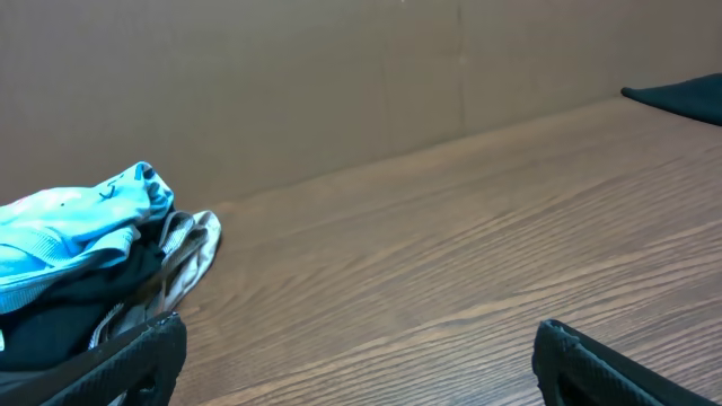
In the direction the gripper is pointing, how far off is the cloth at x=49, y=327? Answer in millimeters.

120

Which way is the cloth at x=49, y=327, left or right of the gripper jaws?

left

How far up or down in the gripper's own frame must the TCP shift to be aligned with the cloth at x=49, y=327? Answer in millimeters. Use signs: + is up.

-119

